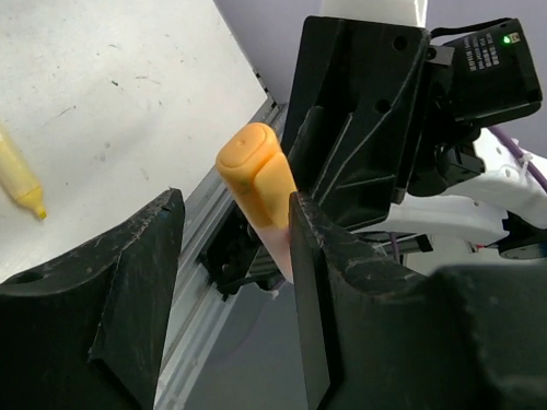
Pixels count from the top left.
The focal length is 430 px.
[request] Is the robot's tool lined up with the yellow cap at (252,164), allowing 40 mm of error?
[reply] yes
